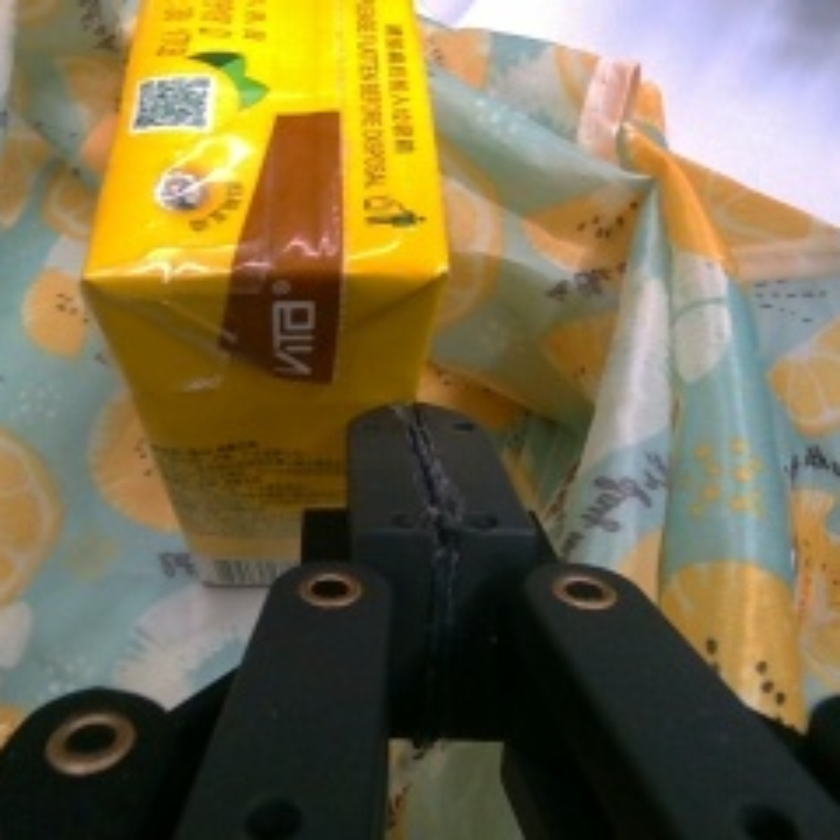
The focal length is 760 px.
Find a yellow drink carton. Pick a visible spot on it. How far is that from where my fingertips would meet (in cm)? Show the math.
Where the fingertips would meet: at (408, 470), depth: about 11.4 cm
Yellow drink carton: at (267, 264), depth: about 8.0 cm
Ahead = object depth - fingertip depth = 8.0 - 11.4 = -3.4 cm
Right of the fingertips: about -1.8 cm
Down from the fingertips: about -2.4 cm
Straight-line distance = sqrt(ahead^2 + right^2 + down^2) = sqrt((-3.4)^2 + (-1.8)^2 + (-2.4)^2) = 4.5 cm
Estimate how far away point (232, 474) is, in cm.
12.0
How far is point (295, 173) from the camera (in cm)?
8.6
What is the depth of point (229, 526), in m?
0.138
